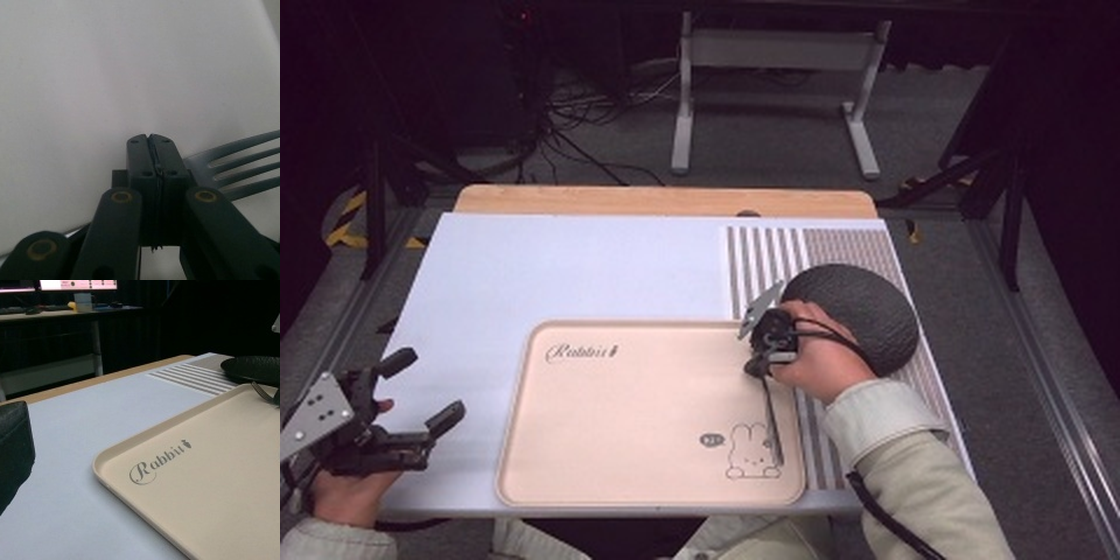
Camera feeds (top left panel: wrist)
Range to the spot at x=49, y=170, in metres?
Approx. 0.111 m.
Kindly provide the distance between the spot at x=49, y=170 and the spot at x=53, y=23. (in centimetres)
Approx. 6.9 cm.
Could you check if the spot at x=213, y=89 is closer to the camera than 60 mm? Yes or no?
No.
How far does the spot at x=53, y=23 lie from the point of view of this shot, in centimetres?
Approx. 11.7 cm.
